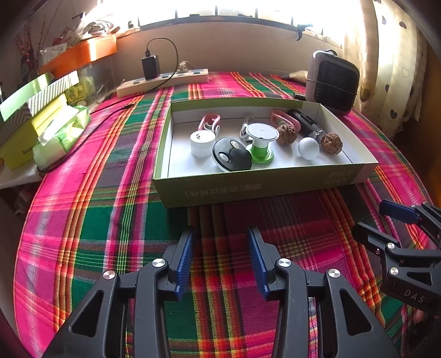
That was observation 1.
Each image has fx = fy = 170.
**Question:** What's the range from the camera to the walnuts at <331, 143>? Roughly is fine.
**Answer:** 173 mm

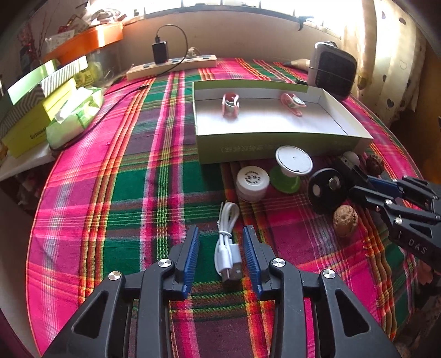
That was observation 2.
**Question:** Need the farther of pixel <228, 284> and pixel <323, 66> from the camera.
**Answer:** Pixel <323, 66>

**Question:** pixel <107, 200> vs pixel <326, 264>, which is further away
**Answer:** Pixel <107, 200>

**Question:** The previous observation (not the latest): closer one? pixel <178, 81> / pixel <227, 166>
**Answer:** Pixel <227, 166>

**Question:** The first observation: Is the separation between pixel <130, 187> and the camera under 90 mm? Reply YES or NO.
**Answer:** NO

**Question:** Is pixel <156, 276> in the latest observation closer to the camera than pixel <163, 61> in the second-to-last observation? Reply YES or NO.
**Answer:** YES

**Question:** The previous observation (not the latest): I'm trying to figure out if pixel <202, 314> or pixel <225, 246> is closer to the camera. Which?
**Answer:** Pixel <202, 314>

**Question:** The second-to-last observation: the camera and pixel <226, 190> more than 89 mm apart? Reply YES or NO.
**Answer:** YES

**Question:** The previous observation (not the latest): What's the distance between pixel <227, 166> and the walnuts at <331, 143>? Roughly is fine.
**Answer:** 140 mm

